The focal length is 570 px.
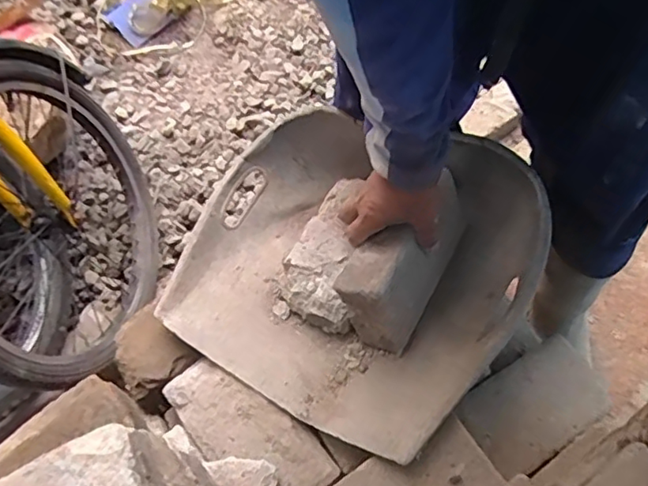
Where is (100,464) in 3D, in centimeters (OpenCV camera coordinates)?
(-16.4, 16.2, 43.1)

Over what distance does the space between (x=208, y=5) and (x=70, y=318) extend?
83.1 cm

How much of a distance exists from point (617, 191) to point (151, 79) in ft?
3.42

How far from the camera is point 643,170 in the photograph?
59.6 cm

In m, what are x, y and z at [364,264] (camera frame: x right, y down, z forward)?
(0.044, 0.023, 0.621)

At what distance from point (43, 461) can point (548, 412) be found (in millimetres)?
507

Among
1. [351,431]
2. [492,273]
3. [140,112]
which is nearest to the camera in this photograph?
[351,431]

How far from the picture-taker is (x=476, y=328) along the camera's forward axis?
635 mm

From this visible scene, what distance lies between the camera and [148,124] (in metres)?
1.20

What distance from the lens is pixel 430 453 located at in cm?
57.1

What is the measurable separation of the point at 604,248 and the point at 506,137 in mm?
675

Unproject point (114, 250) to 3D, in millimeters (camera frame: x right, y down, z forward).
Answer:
(-395, 13, 1099)

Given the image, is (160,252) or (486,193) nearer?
(486,193)

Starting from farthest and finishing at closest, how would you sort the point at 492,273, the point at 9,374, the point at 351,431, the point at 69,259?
the point at 69,259, the point at 9,374, the point at 492,273, the point at 351,431

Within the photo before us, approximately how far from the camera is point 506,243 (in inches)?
26.76

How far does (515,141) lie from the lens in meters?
1.29

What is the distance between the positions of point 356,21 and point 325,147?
407 mm

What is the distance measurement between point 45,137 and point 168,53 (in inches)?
16.97

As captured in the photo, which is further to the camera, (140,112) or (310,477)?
(140,112)

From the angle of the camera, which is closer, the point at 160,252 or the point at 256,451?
the point at 256,451

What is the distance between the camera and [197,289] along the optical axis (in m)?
0.73

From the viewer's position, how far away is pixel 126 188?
3.456 feet

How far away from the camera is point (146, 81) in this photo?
1303 mm
